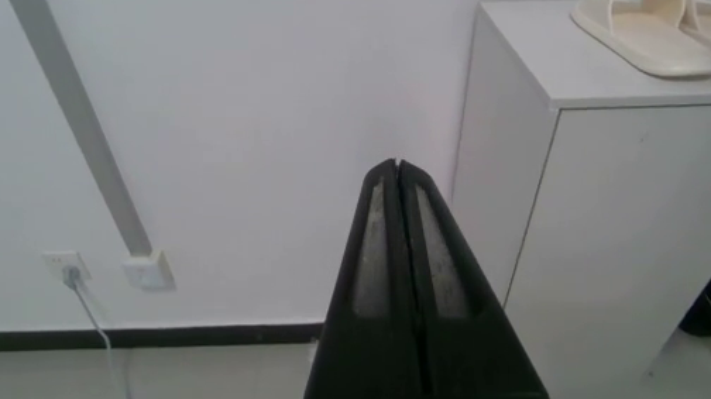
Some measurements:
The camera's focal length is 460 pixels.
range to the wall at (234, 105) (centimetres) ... 63.6
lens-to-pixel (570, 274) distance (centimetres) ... 50.3
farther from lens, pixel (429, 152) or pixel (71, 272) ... pixel (71, 272)
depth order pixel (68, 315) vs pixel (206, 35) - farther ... pixel (68, 315)
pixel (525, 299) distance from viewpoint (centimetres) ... 52.7
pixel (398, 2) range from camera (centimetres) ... 56.8
